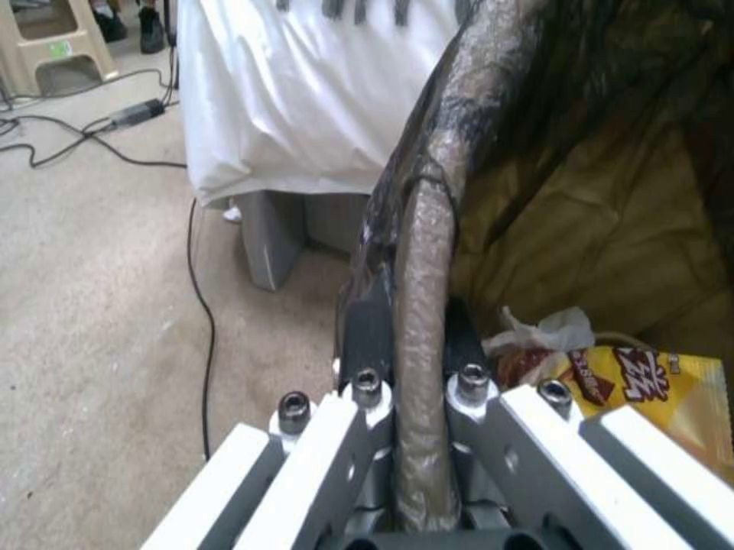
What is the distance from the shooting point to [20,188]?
958 millimetres

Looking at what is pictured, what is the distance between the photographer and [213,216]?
2.941 feet

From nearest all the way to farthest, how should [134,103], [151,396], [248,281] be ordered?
[151,396], [248,281], [134,103]

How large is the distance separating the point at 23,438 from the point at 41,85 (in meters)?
1.297

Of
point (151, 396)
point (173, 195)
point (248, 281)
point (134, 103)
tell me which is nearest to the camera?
point (151, 396)

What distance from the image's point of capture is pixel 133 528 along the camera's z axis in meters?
0.462

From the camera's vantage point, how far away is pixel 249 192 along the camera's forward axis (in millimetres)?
623

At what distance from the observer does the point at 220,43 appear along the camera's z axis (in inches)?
19.03

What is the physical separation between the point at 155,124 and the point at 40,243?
0.521 meters

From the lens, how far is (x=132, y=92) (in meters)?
1.407

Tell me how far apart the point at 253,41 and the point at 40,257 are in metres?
0.665

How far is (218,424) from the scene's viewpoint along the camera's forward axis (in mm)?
552

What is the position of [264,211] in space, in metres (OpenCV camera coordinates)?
(-0.177, -0.088, 0.645)

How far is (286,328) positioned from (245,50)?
1.145ft

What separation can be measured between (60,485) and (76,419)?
81 mm

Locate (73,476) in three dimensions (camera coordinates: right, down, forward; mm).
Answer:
(-401, 202, 503)

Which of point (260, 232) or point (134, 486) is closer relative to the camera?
point (134, 486)

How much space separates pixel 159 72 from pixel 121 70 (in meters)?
0.157

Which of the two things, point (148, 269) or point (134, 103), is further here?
point (134, 103)

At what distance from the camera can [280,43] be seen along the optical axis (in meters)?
0.464

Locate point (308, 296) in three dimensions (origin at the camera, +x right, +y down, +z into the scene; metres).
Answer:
(-0.114, 0.024, 0.729)

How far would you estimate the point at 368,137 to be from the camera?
0.476 m
